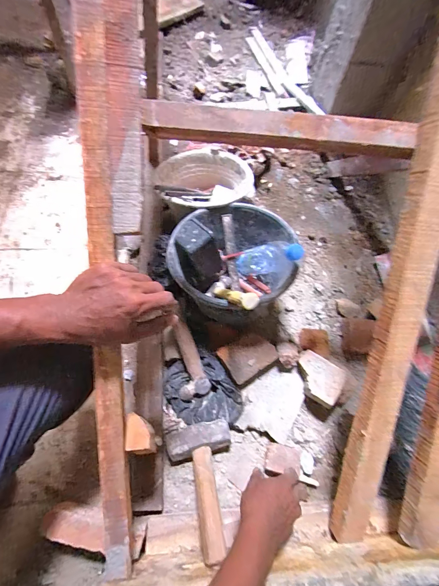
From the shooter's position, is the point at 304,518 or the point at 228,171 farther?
the point at 228,171

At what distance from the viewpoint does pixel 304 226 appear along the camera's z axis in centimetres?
92.4

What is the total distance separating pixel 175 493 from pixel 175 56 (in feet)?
4.959

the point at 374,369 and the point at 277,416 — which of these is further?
the point at 277,416

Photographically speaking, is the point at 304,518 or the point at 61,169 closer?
the point at 304,518

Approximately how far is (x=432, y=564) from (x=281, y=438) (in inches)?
11.18

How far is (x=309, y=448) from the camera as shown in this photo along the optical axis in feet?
2.102

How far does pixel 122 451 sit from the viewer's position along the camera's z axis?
41.5 centimetres

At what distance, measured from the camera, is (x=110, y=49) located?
34.5cm

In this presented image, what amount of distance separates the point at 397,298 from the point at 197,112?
369 mm

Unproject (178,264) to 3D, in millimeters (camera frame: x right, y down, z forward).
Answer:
(-84, -59, 611)

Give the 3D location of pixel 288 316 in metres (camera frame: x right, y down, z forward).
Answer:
(0.184, 0.062, 0.791)

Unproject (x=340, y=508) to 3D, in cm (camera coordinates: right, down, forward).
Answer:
(21.2, 37.7, 51.9)

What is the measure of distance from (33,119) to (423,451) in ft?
4.611

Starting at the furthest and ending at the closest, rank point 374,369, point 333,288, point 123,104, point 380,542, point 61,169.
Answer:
point 61,169, point 333,288, point 380,542, point 374,369, point 123,104

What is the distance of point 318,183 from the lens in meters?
1.006

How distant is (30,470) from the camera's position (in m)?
0.589

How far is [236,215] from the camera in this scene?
2.343 ft

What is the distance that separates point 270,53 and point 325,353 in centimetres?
126.1

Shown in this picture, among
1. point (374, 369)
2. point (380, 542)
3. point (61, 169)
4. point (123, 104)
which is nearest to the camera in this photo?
point (123, 104)

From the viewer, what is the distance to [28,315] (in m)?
0.321

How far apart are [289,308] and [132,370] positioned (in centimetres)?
42.9

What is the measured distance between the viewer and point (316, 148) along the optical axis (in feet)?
1.361
